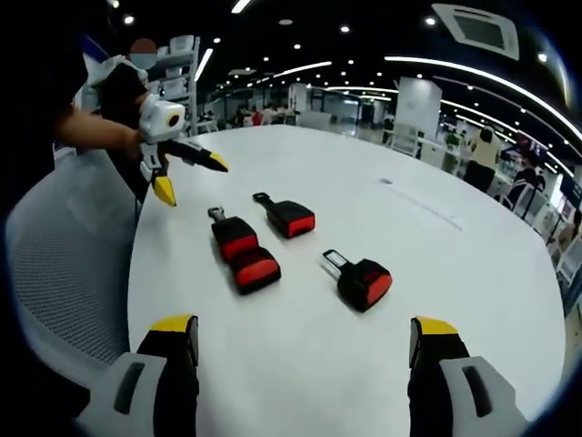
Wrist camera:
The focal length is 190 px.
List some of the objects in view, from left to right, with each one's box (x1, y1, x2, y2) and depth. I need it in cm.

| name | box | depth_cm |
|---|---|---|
| white chair | [196, 120, 219, 134] | 415.4 |
| black red seatbelt buckle | [208, 207, 258, 263] | 23.3 |
| black red seatbelt buckle | [229, 247, 281, 295] | 19.5 |
| black red seatbelt buckle | [253, 192, 316, 239] | 27.5 |
| white pillar | [288, 83, 310, 112] | 537.1 |
| black red seatbelt buckle | [323, 249, 392, 312] | 18.2 |
| white pillar | [373, 100, 385, 126] | 490.8 |
| white chair | [390, 123, 418, 158] | 273.7 |
| white pillar | [395, 77, 442, 139] | 368.6 |

